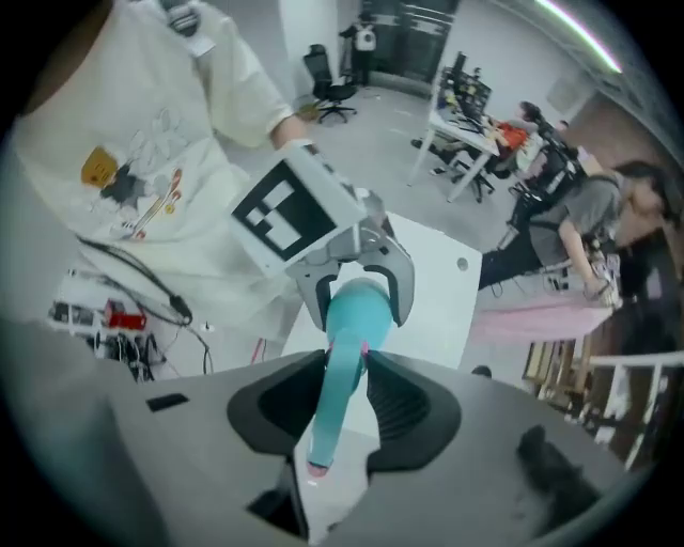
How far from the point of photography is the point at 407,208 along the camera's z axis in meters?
1.619

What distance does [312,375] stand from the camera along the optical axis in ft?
0.302

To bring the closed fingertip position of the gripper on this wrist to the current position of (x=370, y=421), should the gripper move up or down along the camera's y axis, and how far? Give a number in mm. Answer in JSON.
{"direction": "down", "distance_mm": 448}

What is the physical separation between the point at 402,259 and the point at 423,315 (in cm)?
46.3

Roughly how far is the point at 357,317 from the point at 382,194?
181.5 cm

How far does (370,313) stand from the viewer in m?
0.152

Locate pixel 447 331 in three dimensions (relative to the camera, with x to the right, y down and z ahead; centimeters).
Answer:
(36.3, 20.6, 50.4)

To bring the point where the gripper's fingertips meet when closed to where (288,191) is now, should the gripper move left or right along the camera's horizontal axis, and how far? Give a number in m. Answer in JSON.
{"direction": "left", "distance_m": 0.026}

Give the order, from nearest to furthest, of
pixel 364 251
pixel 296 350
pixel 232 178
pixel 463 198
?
pixel 364 251 < pixel 232 178 < pixel 296 350 < pixel 463 198

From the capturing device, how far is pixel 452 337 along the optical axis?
0.499 metres

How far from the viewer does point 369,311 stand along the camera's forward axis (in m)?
0.153

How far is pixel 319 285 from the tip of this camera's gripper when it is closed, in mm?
79

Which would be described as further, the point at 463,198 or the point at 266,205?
the point at 463,198

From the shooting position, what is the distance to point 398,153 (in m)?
1.858

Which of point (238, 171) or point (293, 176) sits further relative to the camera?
point (238, 171)

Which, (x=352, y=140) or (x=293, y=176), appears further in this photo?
(x=352, y=140)

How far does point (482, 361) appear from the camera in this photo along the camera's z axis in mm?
1183

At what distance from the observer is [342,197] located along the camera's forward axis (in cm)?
8.7

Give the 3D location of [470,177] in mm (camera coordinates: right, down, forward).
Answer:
(1296, -1004, 1270)

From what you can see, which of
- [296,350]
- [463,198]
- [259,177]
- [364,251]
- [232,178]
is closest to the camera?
[259,177]

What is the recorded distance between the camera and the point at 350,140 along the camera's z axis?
6.272 ft

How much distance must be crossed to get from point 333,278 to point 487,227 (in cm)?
238.0

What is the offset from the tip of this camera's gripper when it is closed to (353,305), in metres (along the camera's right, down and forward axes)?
(0.014, -0.023, 0.051)

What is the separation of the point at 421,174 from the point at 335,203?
2.303m

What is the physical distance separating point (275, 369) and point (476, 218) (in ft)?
7.833

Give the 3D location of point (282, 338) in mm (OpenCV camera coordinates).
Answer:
(-257, 260, 605)

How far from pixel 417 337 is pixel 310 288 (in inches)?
18.74
